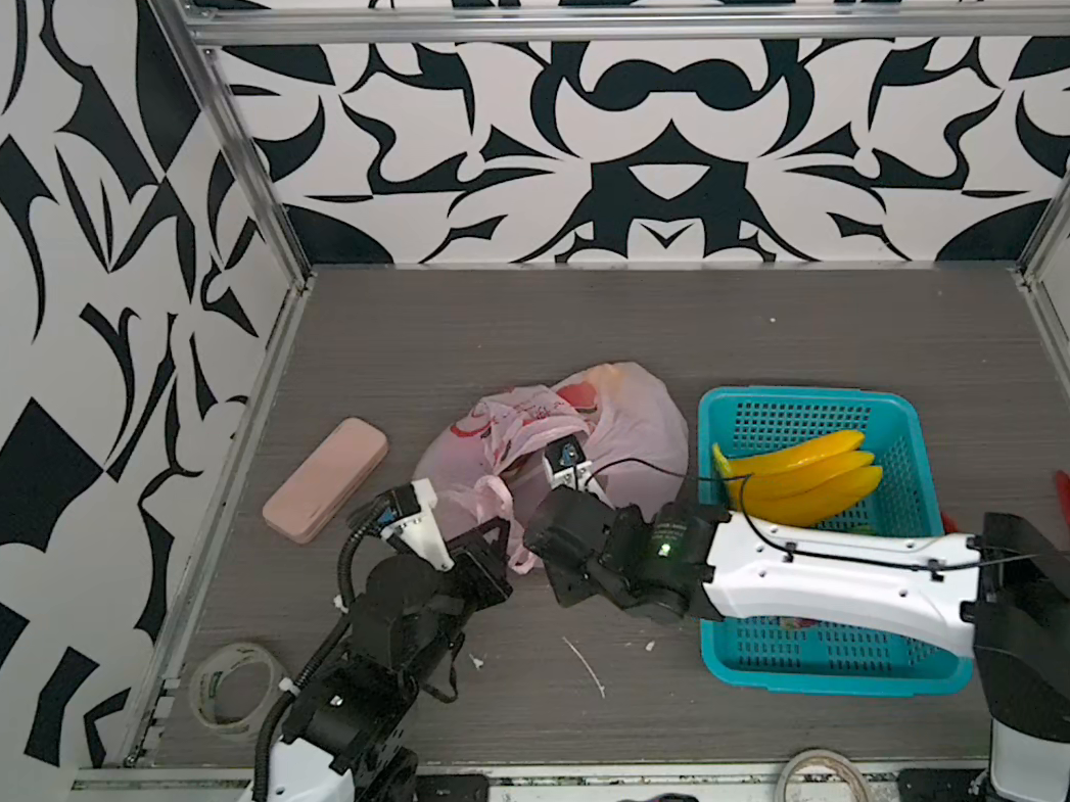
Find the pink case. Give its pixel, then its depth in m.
(306, 502), 0.944 m
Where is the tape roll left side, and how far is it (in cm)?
(219, 659), 81.4 cm
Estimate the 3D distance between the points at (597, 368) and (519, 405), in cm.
12.2
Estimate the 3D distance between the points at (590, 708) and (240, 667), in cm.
38.2
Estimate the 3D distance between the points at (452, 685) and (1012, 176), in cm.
103.2
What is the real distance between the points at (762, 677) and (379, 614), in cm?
37.1
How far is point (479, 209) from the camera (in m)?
1.200
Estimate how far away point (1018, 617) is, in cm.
44.8
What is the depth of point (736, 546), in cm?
55.4
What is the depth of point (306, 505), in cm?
94.1
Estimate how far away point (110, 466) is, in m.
0.844
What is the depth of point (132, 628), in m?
0.879
